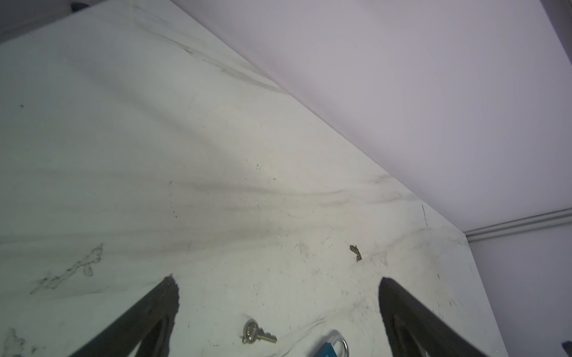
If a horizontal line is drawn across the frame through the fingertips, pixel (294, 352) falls below it.
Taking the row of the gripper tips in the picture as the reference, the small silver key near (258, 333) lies below it.
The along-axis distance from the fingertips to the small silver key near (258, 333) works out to 67 mm.
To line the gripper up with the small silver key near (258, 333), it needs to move 24 mm left.
